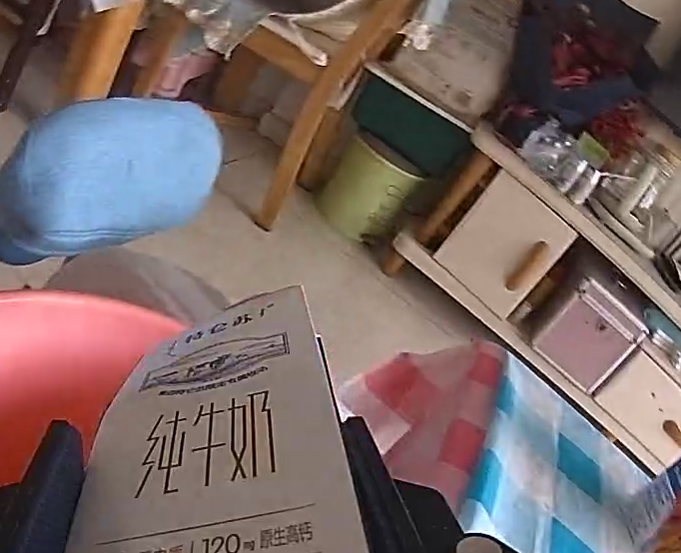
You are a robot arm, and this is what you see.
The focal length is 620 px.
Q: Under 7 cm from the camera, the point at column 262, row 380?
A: No
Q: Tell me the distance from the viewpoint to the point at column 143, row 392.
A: 13.2 cm
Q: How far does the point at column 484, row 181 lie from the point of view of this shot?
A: 146.2 cm
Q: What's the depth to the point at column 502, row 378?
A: 49.6 cm
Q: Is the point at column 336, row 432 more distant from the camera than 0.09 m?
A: Yes
